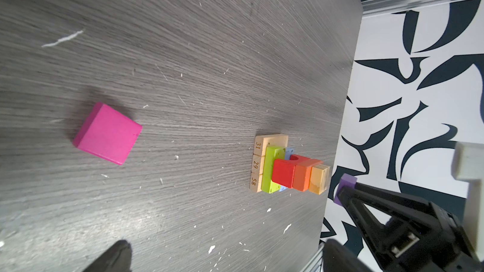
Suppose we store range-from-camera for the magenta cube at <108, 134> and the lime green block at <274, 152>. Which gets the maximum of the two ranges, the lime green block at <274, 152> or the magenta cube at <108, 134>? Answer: the lime green block
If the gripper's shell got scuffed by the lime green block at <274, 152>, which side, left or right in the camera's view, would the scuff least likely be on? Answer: left
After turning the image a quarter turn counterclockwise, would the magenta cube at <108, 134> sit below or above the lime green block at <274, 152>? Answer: below
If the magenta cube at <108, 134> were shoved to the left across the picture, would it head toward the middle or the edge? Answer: the edge
